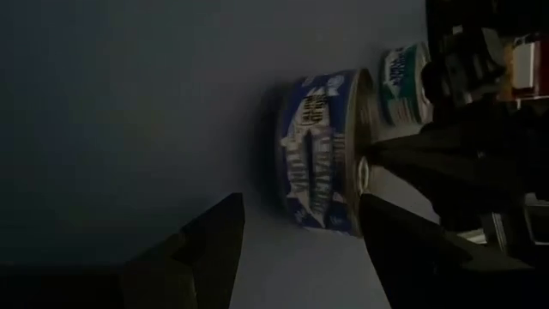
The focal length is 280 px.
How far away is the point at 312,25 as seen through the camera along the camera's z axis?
7.37 inches

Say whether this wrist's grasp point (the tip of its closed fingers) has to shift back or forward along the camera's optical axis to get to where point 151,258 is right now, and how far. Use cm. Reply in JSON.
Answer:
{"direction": "back", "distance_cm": 5.1}

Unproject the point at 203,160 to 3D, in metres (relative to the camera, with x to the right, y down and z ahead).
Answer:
(-0.031, 0.002, 0.120)

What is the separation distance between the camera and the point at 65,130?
82mm

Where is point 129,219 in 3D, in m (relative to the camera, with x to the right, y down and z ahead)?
(-0.051, 0.022, 0.096)

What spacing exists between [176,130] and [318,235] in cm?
12.6

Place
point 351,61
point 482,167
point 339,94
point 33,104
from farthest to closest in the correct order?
point 351,61, point 482,167, point 339,94, point 33,104

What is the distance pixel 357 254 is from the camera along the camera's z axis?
242mm

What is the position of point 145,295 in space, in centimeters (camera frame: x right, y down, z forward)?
(-2.0, 2.1, 4.2)

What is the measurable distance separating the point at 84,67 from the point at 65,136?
22mm

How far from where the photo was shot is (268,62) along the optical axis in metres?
0.15

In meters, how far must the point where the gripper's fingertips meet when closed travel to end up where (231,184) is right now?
0.04

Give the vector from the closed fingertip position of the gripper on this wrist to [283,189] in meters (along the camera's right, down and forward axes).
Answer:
(-0.007, -0.003, 0.027)

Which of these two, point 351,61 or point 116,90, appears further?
point 351,61

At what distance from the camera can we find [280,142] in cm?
13.4

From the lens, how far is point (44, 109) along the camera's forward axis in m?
0.08

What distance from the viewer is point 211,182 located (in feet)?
0.40

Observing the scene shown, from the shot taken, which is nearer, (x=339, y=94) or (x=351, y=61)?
(x=339, y=94)

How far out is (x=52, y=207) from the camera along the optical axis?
0.261 ft

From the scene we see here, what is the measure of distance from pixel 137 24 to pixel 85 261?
0.266ft

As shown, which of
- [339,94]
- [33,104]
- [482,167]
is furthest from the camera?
[482,167]

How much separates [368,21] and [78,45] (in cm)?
25.1

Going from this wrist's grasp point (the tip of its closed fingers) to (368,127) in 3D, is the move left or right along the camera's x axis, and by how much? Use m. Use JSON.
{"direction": "right", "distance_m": 0.043}

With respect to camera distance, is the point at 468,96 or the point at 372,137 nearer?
the point at 372,137

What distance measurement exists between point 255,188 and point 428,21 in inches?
18.86

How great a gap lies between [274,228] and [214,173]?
5.3cm

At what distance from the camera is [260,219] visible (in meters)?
0.15
